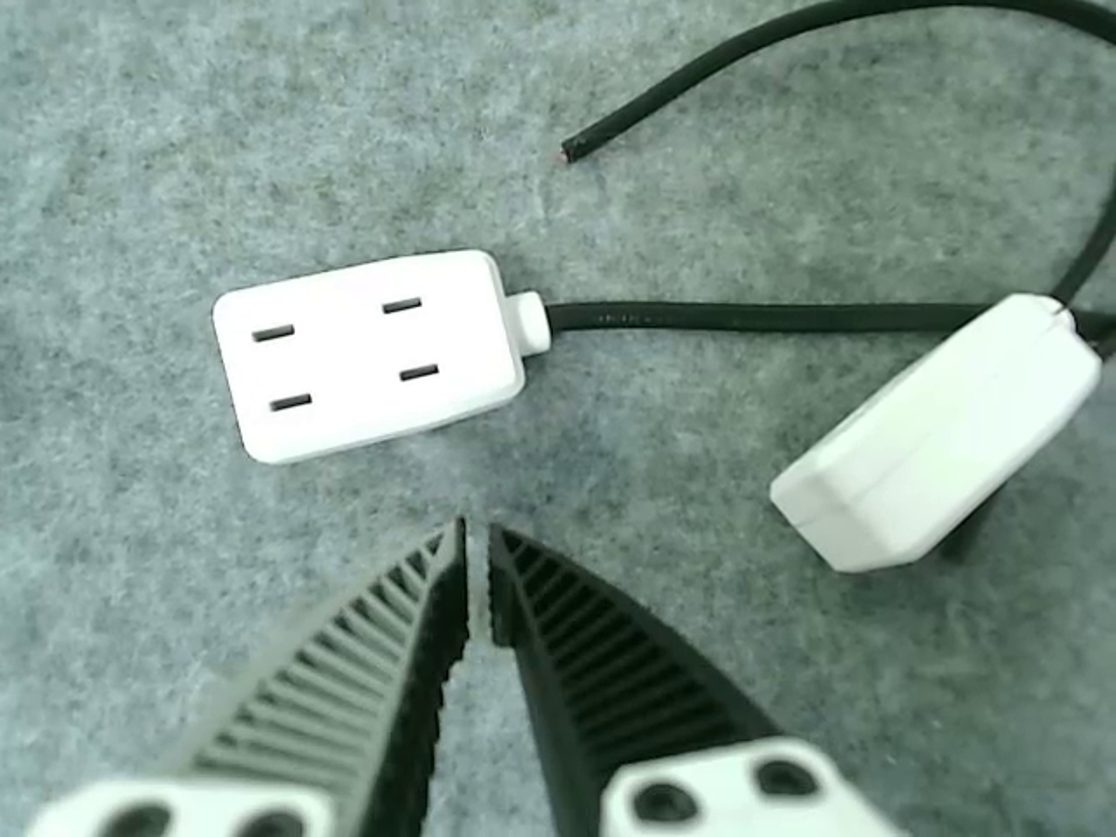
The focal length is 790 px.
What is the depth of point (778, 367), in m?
0.152
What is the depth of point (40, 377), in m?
0.160
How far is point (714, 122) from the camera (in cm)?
15.7
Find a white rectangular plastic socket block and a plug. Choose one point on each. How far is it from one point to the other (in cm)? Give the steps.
White rectangular plastic socket block: at (909, 466), depth ≈ 12.0 cm
Plug: at (381, 349), depth ≈ 13.5 cm
Offset in the image plane ≈ 8.6 cm
Depth offset = 13.5 - 12.0 = 1.5 cm
Distance = √(offset in the image plane² + depth offset²) = √(8.6² + 1.5²) = 8.7 cm
